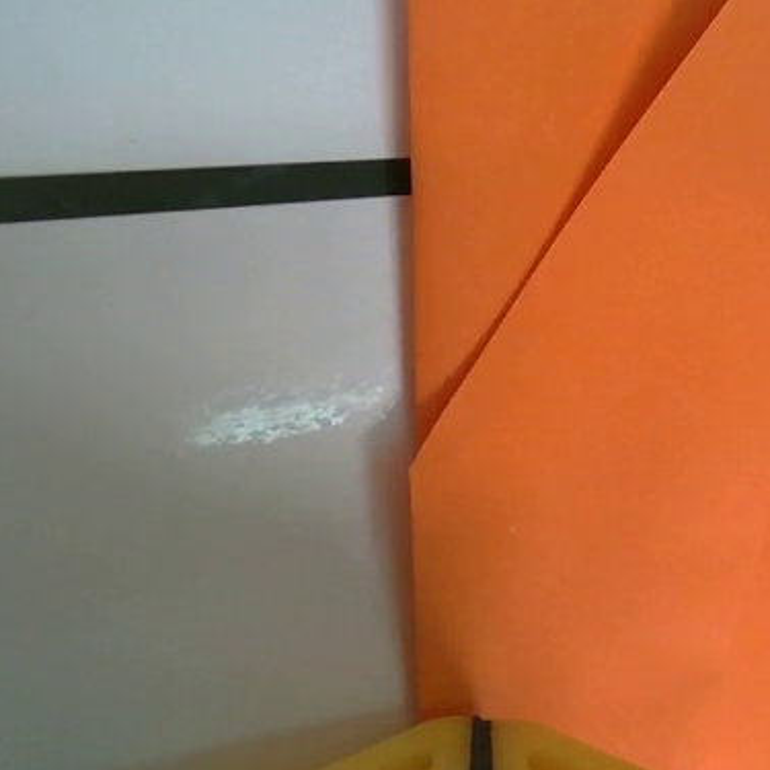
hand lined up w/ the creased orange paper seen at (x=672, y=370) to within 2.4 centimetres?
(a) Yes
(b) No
b
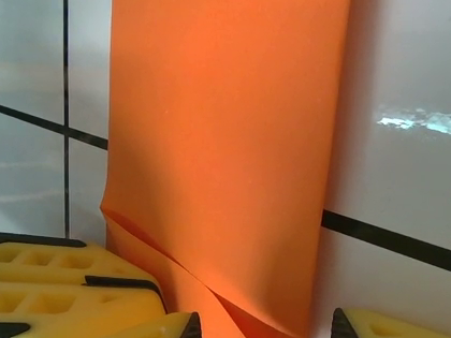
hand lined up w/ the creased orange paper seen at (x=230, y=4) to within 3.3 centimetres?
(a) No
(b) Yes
a
